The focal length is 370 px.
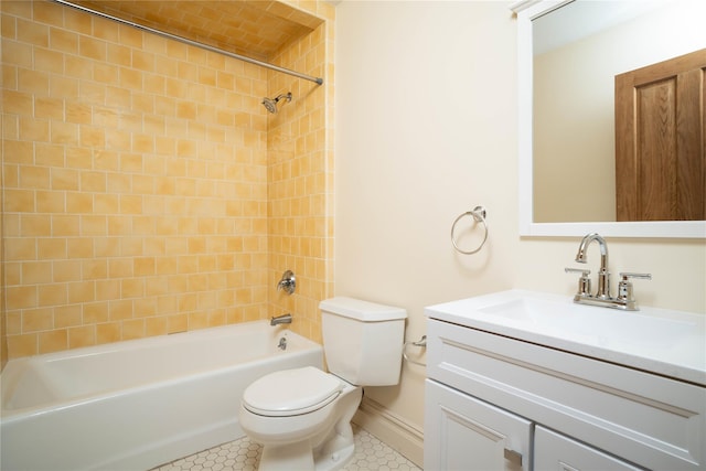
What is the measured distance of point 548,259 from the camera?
4.28ft

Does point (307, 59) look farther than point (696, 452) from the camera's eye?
Yes

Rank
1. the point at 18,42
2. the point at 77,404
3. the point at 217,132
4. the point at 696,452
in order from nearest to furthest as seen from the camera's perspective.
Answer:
the point at 696,452 < the point at 77,404 < the point at 18,42 < the point at 217,132

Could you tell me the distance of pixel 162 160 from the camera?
95.7 inches

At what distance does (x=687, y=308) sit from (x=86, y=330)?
282 cm

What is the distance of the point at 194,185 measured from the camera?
101 inches

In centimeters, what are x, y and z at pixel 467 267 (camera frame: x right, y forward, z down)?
(48, 156, 14)

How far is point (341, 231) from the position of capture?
7.45 feet

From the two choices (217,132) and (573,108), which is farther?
(217,132)

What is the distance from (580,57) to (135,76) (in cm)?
244

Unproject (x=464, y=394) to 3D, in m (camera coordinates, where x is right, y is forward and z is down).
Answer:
(0.31, 1.01, 0.44)

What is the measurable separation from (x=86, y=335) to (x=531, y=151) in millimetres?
2579

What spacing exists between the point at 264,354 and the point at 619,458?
2240 millimetres

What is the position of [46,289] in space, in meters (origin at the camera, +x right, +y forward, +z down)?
(-1.74, 2.09, 0.31)

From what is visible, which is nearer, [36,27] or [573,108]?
[573,108]

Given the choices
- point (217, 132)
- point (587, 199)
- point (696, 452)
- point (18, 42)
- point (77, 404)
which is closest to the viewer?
point (696, 452)

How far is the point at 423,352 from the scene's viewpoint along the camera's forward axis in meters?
1.76

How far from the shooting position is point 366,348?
1739mm

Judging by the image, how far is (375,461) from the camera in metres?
1.80

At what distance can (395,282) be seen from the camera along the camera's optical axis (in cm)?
190

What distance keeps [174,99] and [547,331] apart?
8.43 ft

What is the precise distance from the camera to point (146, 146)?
2.37 m

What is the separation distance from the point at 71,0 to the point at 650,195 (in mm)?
3089
